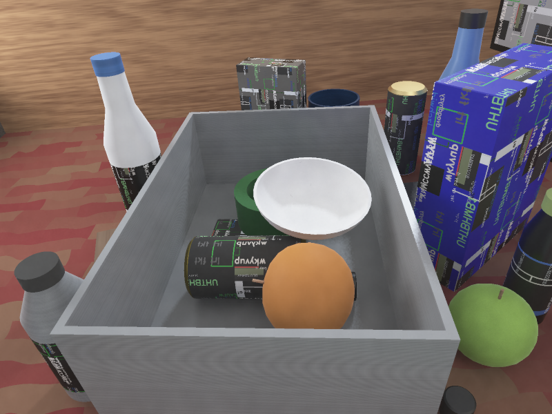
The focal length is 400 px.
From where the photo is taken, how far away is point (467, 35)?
0.481 meters

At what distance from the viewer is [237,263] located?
1.287 ft

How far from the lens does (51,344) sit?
0.994 ft

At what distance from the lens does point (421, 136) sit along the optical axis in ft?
2.384

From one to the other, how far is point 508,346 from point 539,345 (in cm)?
7.8

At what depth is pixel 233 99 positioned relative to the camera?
86.4 cm

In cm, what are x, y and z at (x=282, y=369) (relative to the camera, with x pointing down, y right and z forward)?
(10.9, 0.4, 26.8)

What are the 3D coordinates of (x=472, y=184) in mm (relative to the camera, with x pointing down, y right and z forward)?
(-20, 174, 354)

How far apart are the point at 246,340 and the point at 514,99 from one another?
0.271 m

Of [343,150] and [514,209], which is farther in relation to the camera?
[343,150]

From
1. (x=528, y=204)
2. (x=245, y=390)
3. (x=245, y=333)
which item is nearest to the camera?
(x=245, y=333)

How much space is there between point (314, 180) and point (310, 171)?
0.037 feet

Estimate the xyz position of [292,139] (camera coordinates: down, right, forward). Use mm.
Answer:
(-98, 24, 578)

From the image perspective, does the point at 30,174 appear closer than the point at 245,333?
No

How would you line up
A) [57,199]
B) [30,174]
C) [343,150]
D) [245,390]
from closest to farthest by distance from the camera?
[245,390] → [343,150] → [57,199] → [30,174]

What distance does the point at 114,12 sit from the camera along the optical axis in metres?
0.753

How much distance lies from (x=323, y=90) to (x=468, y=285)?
37.1 cm

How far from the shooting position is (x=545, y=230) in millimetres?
331

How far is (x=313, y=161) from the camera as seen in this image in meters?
0.465

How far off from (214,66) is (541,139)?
0.619 metres

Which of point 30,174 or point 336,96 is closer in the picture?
point 336,96

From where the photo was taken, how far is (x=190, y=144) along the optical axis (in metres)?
0.553

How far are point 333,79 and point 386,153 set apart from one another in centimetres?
47.3
